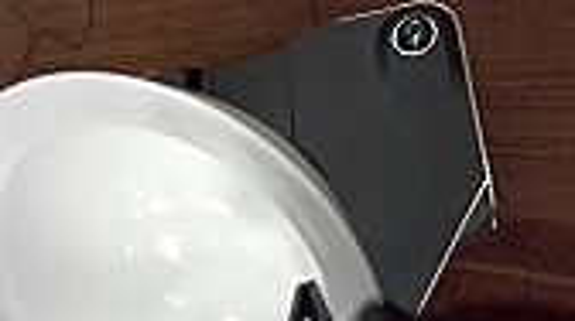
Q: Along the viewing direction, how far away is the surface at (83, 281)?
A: About 15.8 cm
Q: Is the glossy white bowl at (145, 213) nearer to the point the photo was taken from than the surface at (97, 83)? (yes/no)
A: No
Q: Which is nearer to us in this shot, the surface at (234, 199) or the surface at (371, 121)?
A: The surface at (234, 199)
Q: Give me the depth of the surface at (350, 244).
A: About 13.1 cm
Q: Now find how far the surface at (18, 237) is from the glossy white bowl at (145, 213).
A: About 6.7 cm
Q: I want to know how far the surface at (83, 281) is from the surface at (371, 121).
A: About 34.1 cm
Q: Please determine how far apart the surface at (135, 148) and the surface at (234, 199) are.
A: About 5.1 cm
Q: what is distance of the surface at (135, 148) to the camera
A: About 14.1 cm
